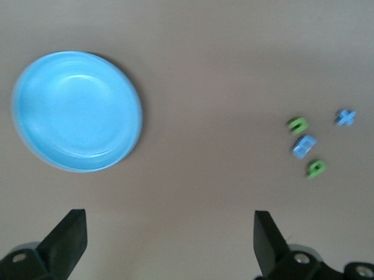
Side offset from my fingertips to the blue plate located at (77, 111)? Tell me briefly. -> 172 millimetres to the left, approximately.
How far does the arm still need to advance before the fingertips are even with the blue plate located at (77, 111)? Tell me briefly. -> The blue plate located at (77, 111): 307 millimetres.
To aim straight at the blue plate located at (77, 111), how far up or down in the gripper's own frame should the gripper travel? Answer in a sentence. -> Shift 48 millimetres up to line up.
